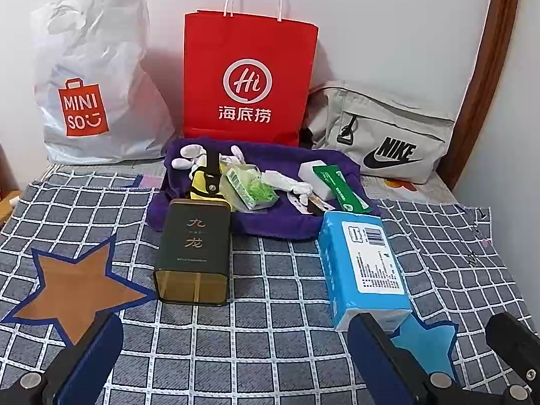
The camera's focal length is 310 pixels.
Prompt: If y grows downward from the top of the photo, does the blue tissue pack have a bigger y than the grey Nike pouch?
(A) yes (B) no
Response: (A) yes

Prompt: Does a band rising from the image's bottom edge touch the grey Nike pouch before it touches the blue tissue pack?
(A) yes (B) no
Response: (B) no

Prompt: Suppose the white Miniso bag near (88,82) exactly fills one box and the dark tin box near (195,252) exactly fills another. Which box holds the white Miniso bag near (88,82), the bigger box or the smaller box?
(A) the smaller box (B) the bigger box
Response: (B) the bigger box

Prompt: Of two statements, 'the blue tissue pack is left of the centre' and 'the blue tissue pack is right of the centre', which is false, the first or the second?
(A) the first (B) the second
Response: (A) the first

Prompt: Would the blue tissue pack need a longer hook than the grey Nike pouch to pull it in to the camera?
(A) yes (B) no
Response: (B) no

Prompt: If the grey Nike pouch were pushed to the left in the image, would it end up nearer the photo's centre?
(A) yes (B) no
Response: (A) yes

